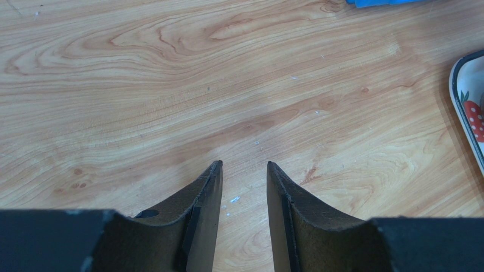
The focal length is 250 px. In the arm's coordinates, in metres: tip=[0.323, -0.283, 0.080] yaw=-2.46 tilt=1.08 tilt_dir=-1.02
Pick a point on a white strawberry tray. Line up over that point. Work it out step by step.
White strawberry tray: pixel (466, 81)
Where the gripper would land: (227, 174)
Error right in the picture ≈ 0.280 m
Error up in the picture ≈ 0.112 m
Picture right, in the arm's axes = (cos(yaw), sin(yaw)) = (cos(-2.46), sin(-2.46)) = (-0.777, -0.630)
Picture up, in the arm's axes = (-sin(yaw), cos(yaw)) = (0.630, -0.777)
Move = error right × picture right + error up × picture up = 0.280 × (-0.777, -0.630) + 0.112 × (0.630, -0.777) = (-0.147, -0.263) m
New position = tip + move = (0.323, -0.283) + (-0.147, -0.263) = (0.176, -0.546) m
Distance to move = √((-0.147)² + (-0.263)²) = 0.301 m
Lined up to begin with (within 0.02 m)? 0.301 ≥ 0.02, so no
